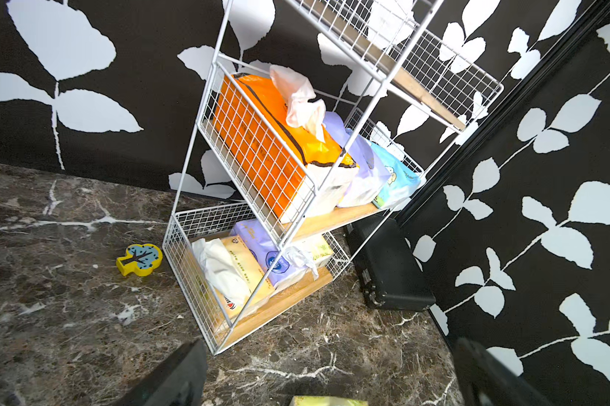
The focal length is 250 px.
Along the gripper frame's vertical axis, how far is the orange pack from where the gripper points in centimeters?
1.9 up
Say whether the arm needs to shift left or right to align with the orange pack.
left
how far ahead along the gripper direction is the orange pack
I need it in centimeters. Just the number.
18.2
